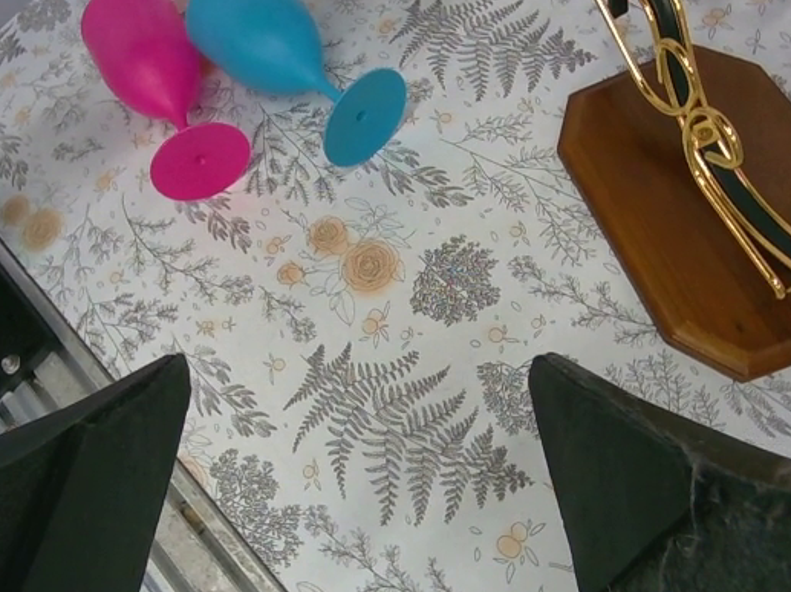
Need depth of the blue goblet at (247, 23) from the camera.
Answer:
42.8cm
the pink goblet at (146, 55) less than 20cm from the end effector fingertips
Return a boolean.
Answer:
false
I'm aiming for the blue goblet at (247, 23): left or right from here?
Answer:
left
